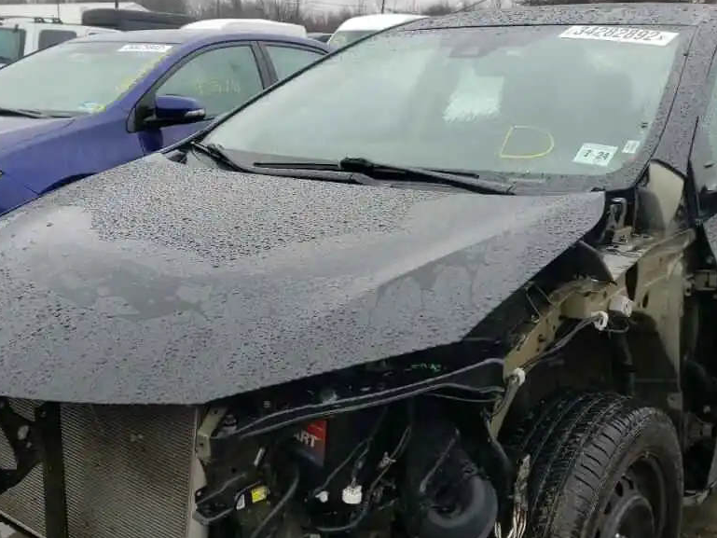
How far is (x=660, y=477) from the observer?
230cm

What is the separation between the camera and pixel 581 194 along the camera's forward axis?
7.56 ft

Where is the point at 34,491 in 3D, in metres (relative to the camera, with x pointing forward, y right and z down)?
(2.18, -0.77, 0.53)

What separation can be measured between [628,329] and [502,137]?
68 centimetres

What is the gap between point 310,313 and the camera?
1.76 metres

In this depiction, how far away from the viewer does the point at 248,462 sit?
176 centimetres

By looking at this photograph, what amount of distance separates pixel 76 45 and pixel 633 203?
4.72m

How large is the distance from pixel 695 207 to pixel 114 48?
4339mm

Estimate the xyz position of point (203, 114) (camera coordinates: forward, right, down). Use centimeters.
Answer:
(462, -77, -77)

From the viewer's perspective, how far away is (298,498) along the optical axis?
1779mm

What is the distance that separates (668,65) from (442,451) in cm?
150

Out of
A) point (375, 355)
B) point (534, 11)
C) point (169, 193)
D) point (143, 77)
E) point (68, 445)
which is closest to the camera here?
point (375, 355)

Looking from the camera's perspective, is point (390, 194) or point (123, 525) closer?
point (123, 525)

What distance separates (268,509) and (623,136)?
1.43 m

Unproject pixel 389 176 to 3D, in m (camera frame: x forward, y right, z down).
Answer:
(2.55, 0.08, -0.25)

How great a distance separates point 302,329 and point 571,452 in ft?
2.30

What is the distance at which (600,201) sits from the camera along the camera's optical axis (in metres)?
2.23

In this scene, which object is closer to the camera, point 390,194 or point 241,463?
point 241,463

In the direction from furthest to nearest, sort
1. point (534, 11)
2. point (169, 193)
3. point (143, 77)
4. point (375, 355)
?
point (143, 77) > point (534, 11) > point (169, 193) > point (375, 355)

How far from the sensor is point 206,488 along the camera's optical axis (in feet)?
5.71

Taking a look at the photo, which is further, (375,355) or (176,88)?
(176,88)

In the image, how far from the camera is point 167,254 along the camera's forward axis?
2.03 meters

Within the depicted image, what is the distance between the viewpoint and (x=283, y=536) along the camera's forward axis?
182cm
